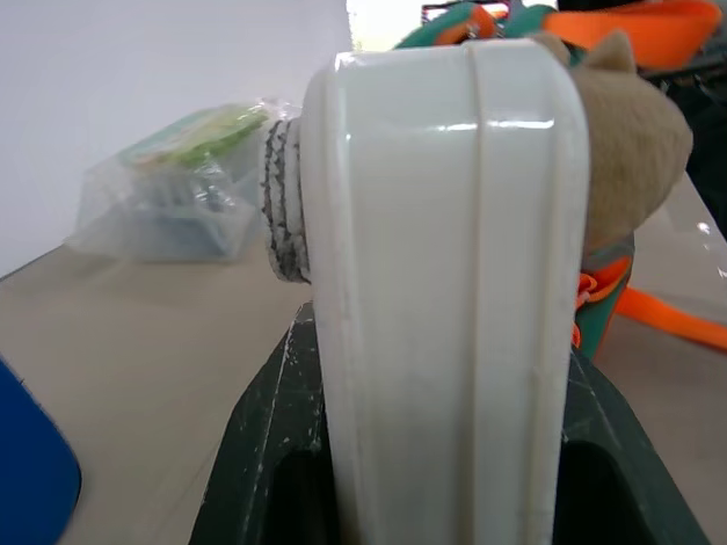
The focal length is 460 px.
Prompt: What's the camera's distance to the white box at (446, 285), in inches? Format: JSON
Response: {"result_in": 2.2}

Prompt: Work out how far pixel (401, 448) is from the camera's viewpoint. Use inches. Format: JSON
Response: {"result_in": 2.3}

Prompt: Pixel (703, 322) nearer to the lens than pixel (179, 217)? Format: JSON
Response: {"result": true}

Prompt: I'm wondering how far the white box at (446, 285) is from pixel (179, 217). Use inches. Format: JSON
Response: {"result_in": 19.6}

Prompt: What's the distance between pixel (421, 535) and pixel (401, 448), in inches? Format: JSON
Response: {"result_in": 0.5}

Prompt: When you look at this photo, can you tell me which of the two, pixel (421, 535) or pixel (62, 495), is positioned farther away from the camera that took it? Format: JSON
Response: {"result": "pixel (62, 495)"}

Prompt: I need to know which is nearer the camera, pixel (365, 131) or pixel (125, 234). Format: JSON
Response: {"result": "pixel (365, 131)"}

